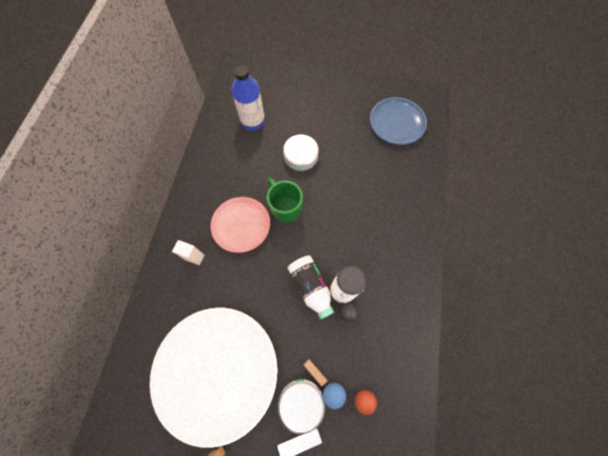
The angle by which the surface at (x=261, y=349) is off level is 27°.
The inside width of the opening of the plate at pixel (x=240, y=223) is 125 mm.
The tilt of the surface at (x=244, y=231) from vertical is 90°.
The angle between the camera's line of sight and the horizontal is 70°.
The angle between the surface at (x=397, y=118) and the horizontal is 0°.
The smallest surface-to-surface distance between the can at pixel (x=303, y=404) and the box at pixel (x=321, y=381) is 7 mm.
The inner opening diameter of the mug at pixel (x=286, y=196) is 69 mm.
